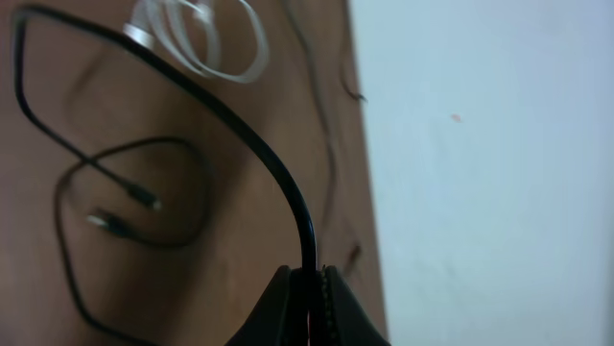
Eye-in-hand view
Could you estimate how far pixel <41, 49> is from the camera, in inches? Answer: Around 9.5in
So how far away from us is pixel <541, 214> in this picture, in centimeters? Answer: Around 45.4cm
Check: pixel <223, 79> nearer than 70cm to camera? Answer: Yes
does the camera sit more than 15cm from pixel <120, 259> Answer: Yes
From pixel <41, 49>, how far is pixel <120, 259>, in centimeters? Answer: Around 18.7cm
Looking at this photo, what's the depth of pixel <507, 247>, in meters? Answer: Around 0.493m
